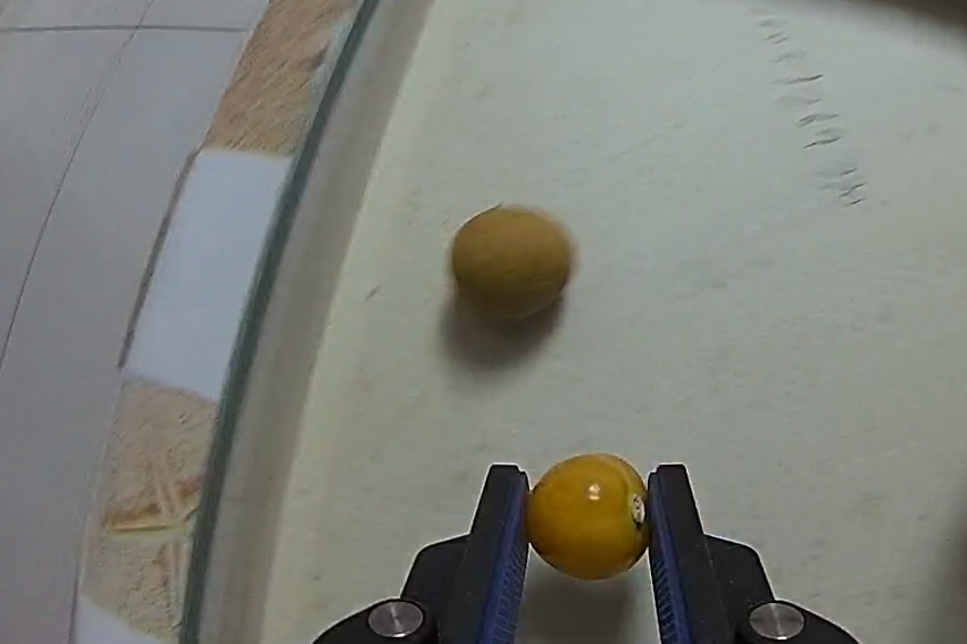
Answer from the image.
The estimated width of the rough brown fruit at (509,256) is 2.5cm.
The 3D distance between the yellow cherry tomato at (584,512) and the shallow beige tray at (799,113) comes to 12.0cm.
